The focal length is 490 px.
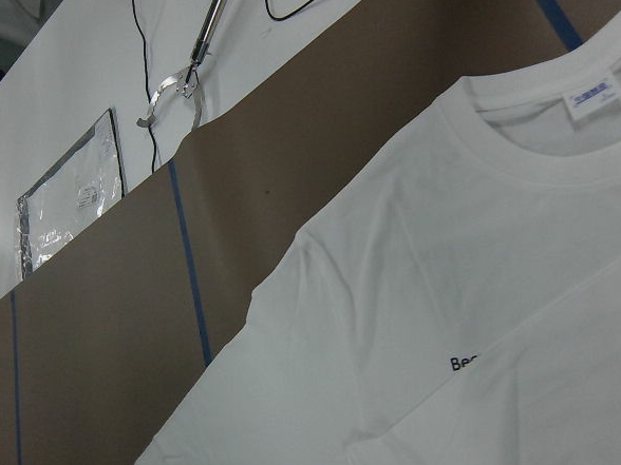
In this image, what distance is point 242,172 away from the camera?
50.3 centimetres

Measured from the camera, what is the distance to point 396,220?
0.388 m

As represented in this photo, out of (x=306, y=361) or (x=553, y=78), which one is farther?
(x=306, y=361)

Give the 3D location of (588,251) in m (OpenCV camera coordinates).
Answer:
(0.173, 0.012, 0.303)

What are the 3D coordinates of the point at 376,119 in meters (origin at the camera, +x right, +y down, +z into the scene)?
(0.056, -0.096, 0.416)

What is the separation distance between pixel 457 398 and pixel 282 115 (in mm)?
302

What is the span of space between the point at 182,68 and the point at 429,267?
58.0 centimetres

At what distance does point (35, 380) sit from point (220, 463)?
0.376 meters

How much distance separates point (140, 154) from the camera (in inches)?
31.53

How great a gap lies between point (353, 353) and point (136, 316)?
0.295 m

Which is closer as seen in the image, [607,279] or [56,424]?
[607,279]

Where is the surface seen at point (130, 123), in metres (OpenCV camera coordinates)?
(-0.308, -0.187, 0.837)

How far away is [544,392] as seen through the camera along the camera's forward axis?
11.97 inches

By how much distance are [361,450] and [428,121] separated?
0.852 feet

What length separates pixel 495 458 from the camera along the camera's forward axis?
31.4 cm

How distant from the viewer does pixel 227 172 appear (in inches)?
20.32

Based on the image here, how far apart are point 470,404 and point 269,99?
337 millimetres

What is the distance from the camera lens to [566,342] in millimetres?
301

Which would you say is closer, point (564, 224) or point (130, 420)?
point (564, 224)

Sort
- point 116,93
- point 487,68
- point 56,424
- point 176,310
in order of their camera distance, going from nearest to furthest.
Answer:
1. point 487,68
2. point 176,310
3. point 56,424
4. point 116,93

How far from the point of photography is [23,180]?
1055mm

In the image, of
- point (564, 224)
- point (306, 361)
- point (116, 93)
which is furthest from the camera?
point (116, 93)

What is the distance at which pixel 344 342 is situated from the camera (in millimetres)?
396
